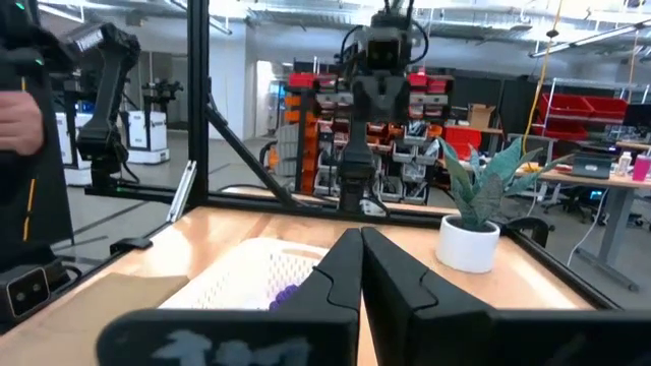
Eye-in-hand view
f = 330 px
Let me know the depth of pixel (129, 246).
[1] 0.95 m
[2] 0.54 m

[2]

How far away does pixel (315, 206) sit from the point where this was shot?
[1] 0.77 m
[2] 1.26 m

[1]

Tell me the distance between the camera and pixel (224, 174).
[1] 1.65 m
[2] 7.49 m
[3] 15.98 m
[4] 3.51 m

[4]

Now determine: pixel (415, 269) or pixel (446, 23), which is farther from the camera?
[1] pixel (415, 269)
[2] pixel (446, 23)

[2]

